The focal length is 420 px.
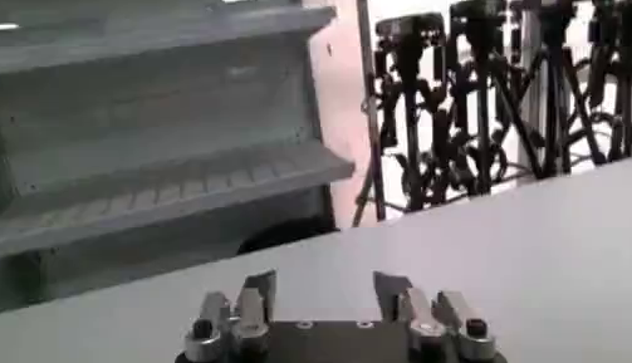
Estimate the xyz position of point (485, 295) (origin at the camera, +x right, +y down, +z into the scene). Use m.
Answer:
(0.148, 0.100, 0.367)

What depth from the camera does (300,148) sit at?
1235 millimetres

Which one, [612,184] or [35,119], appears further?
[35,119]

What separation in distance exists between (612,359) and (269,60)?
1.142 m

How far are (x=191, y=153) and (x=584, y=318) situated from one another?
43.96 inches

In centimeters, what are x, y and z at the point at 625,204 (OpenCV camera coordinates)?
(36.4, 2.7, 49.8)

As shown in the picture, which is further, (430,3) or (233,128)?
(430,3)

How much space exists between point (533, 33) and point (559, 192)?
1265 mm

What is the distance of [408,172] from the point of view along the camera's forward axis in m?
1.179

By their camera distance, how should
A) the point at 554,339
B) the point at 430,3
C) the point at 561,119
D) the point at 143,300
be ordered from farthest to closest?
the point at 430,3 → the point at 561,119 → the point at 143,300 → the point at 554,339

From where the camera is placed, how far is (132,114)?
117.8cm

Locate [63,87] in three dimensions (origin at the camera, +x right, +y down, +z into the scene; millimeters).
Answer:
(-696, -260, 1112)

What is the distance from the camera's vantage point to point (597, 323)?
317 millimetres

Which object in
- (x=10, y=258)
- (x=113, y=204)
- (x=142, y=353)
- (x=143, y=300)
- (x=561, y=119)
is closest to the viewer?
(x=142, y=353)

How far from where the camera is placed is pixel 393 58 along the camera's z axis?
118.4cm

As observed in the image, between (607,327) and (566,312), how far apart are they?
2.8 centimetres

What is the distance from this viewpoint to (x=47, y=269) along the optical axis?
1179 mm

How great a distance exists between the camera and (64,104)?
112.3 cm

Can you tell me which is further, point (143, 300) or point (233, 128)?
point (233, 128)

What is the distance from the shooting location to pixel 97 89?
44.77 inches

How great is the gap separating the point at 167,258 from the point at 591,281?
1.160 m

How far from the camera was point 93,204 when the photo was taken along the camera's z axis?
3.219ft

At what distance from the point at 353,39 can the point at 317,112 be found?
0.894 ft
